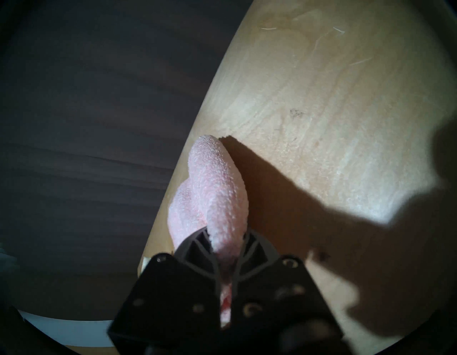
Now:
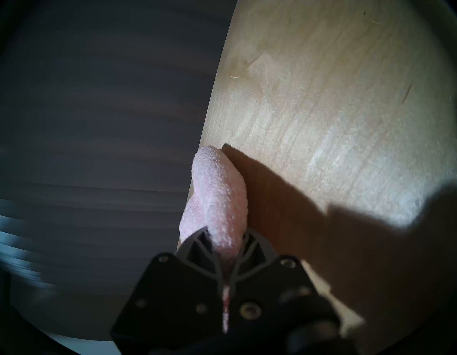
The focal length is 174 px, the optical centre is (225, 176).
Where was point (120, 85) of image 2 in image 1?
[109, 40]
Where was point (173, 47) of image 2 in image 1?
[174, 10]
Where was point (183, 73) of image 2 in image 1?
[179, 39]
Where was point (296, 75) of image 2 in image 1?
[355, 30]
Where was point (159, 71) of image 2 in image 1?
[154, 31]
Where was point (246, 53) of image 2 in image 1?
[288, 9]
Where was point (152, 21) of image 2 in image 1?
out of view
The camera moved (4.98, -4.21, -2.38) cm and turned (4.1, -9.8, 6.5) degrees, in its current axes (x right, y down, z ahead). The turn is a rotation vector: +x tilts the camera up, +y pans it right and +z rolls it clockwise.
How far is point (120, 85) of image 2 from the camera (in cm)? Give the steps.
In image 1: (109, 40)
Lens distortion: too large to triangulate
Depth by eye ~ 65.5 cm
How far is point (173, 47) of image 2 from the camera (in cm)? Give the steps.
In image 1: (174, 10)
Lens distortion: too large to triangulate
Depth by eye ~ 62.4 cm
